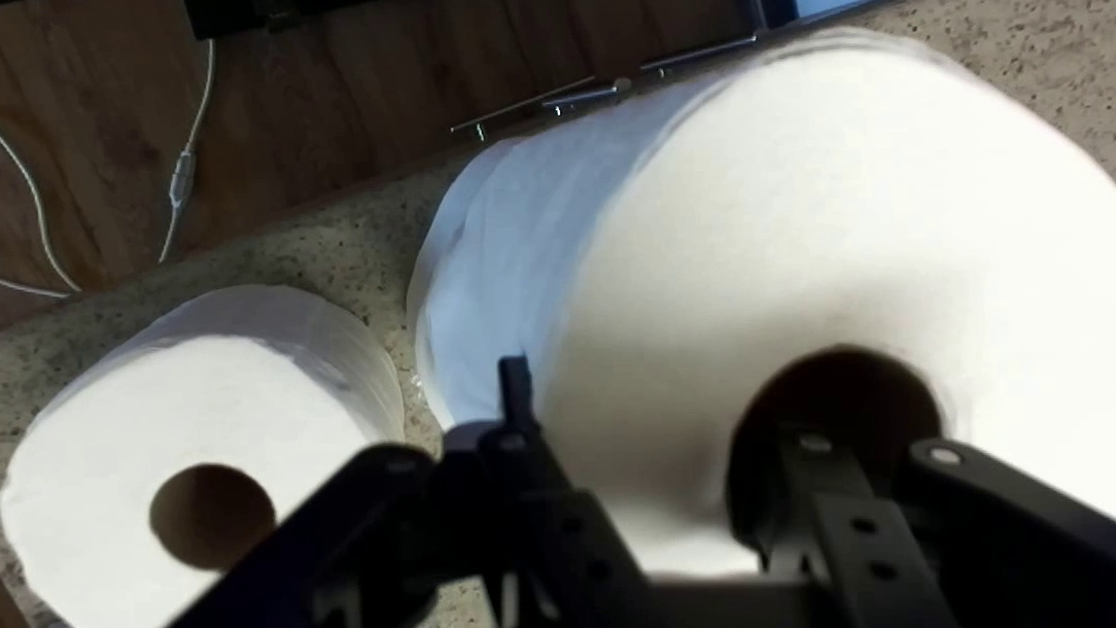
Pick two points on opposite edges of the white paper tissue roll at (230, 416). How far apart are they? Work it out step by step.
True size ≈ 16.1 cm
Edge pixels: (27, 580), (353, 317)
Size in the image = √((353 − 27)² + (580 − 317)²) = 419 px
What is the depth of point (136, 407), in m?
0.25
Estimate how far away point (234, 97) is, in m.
1.17
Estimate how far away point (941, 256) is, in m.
0.14
